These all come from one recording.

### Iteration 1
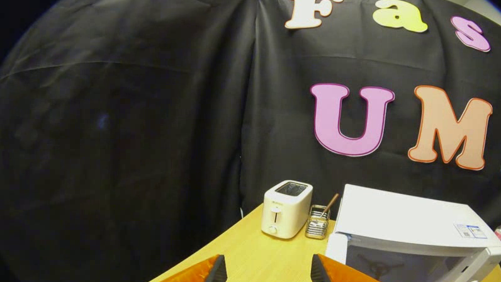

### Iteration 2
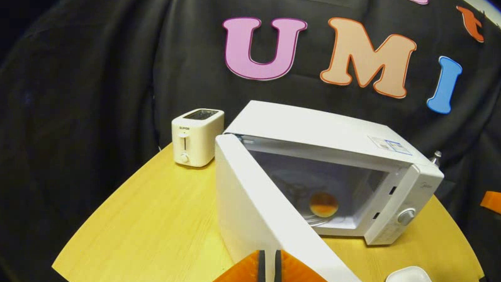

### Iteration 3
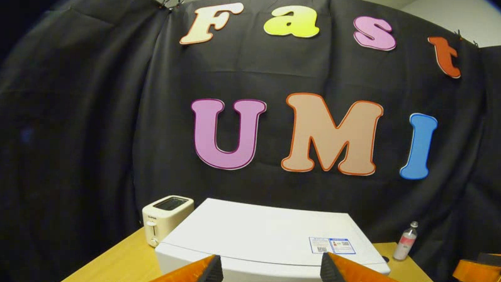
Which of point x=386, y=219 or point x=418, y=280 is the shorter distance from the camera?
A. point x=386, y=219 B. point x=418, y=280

B. point x=418, y=280

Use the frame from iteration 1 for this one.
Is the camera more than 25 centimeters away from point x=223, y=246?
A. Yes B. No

A. Yes

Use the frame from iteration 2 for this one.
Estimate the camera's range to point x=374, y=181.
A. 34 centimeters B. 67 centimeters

A. 34 centimeters

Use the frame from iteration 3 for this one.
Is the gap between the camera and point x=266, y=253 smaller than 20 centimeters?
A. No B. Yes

A. No

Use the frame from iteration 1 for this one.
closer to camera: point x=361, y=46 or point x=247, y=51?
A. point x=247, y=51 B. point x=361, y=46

B. point x=361, y=46

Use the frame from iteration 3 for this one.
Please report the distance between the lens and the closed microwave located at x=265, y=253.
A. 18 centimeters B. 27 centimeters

B. 27 centimeters

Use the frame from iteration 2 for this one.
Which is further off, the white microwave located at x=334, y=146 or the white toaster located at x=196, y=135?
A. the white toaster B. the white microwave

A. the white toaster

